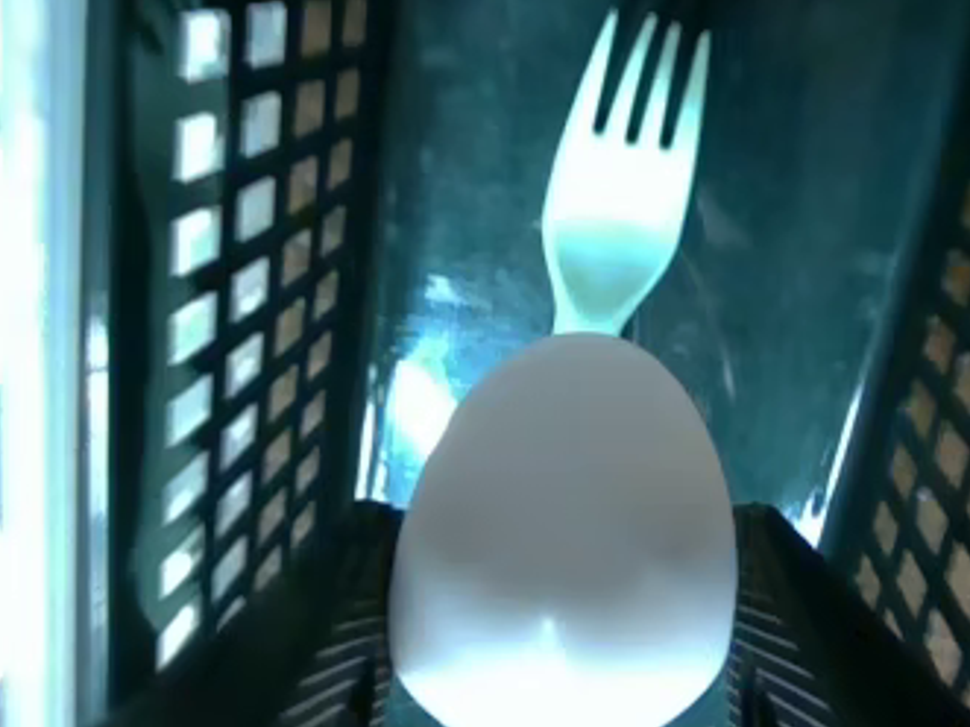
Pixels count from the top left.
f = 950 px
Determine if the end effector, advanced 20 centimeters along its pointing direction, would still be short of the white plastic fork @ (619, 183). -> No
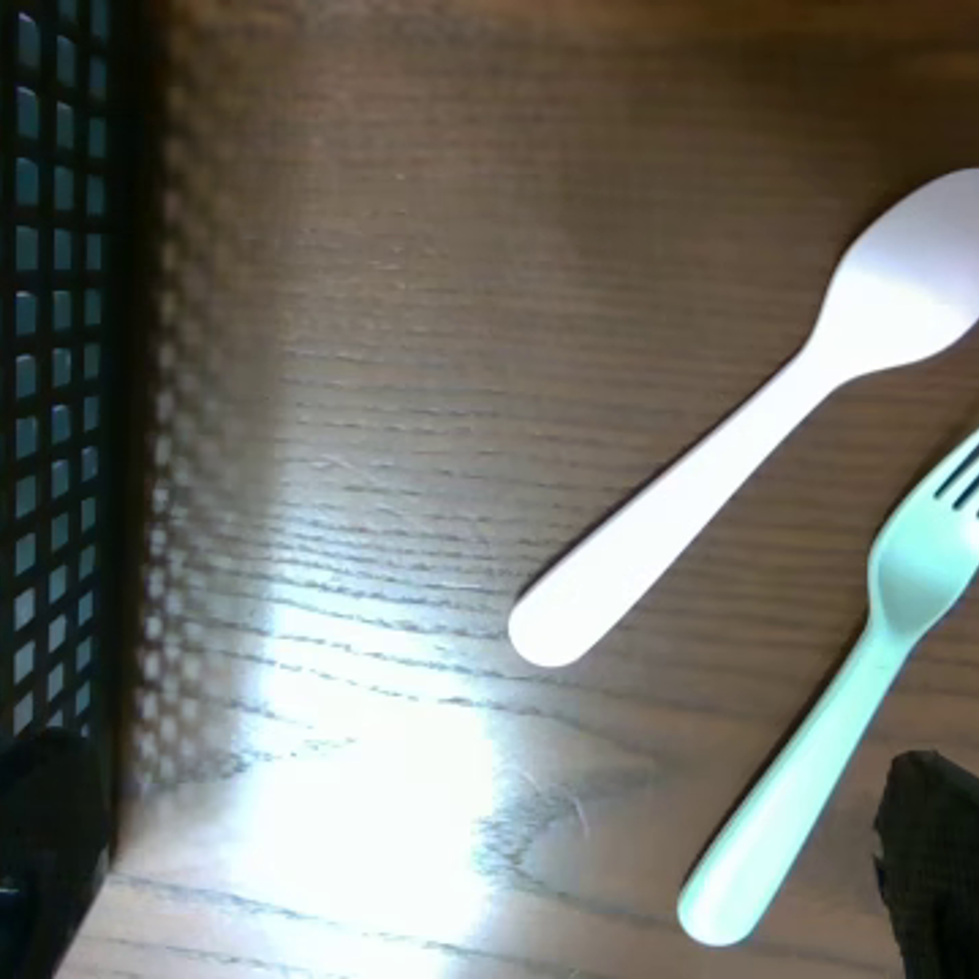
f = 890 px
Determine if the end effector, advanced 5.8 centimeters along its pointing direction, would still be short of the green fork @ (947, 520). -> Yes
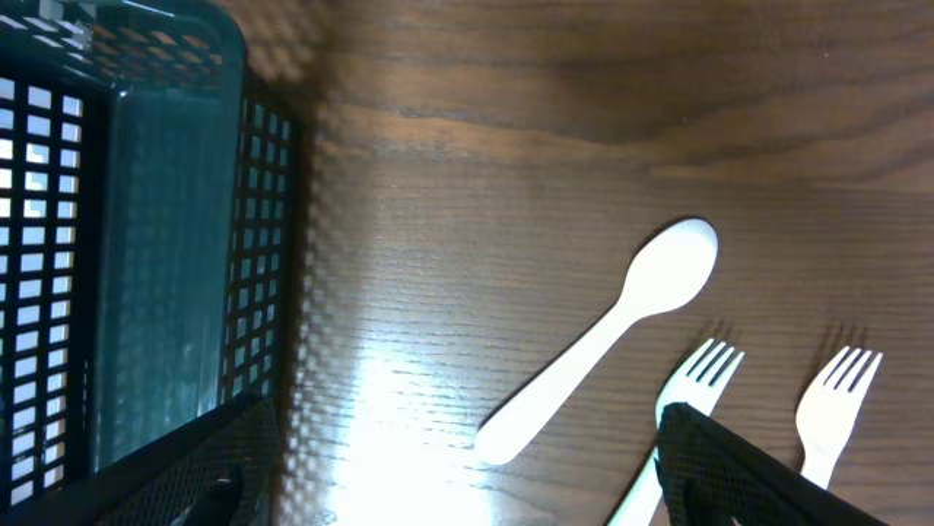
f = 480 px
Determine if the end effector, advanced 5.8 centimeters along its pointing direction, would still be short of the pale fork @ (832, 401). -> Yes
